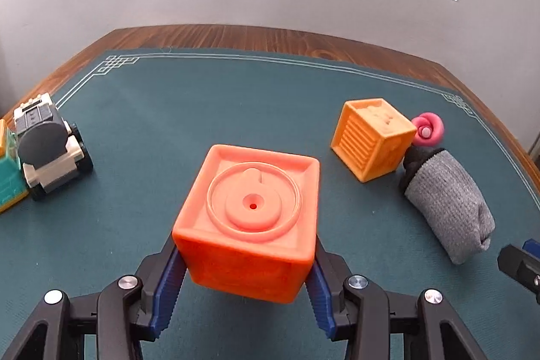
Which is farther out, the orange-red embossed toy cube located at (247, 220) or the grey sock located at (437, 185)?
The grey sock
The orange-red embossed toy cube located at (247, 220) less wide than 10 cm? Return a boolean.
True
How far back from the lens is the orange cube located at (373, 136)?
About 20.3 cm
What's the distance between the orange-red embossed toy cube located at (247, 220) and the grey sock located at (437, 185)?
About 18.0 cm
